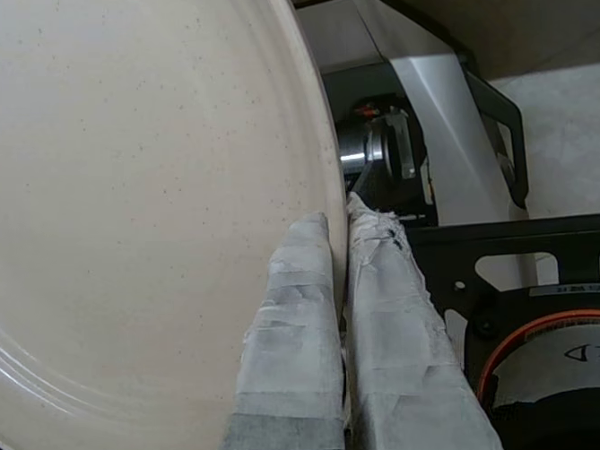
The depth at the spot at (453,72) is 76.9 centimeters.
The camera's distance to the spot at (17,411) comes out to 19.4 centimeters.
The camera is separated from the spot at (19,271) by 19.7 centimeters.
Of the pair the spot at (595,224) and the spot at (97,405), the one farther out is the spot at (595,224).
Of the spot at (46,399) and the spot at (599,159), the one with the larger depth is the spot at (599,159).
